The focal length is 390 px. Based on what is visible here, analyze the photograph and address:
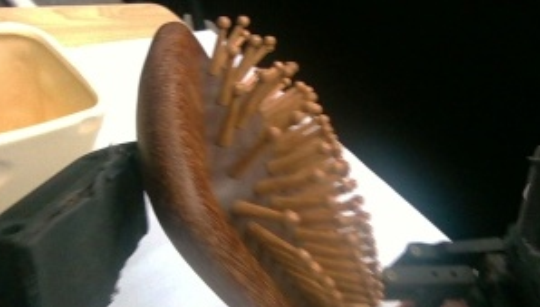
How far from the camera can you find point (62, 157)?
209 mm

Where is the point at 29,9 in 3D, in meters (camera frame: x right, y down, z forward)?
(-0.264, -0.158, 0.447)

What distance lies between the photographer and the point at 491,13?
0.931 meters

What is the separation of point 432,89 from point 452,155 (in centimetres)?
19.9

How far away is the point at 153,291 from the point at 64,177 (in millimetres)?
215

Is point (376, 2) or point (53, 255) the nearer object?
point (53, 255)

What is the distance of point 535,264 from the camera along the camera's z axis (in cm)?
17.9

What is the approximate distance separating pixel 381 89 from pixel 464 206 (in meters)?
0.427

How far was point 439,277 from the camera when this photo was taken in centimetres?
20.1

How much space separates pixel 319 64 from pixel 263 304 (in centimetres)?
125.0

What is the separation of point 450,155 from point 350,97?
0.351m

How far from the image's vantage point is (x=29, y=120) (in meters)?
0.262

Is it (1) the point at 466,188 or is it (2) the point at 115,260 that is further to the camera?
(1) the point at 466,188

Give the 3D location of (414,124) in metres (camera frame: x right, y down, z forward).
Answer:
(0.432, -0.087, 1.150)

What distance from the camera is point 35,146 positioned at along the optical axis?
18.9 centimetres

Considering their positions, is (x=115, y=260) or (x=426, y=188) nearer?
(x=115, y=260)

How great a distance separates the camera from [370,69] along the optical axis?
1.180 meters

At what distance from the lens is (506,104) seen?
0.982m

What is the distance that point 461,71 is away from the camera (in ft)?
3.359

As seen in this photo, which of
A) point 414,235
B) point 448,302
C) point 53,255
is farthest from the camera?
point 414,235

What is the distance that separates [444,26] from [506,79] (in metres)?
0.210

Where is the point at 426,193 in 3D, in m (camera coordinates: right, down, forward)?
(0.488, 0.124, 1.193)

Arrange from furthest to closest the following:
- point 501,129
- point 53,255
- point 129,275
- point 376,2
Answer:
point 376,2 → point 501,129 → point 129,275 → point 53,255
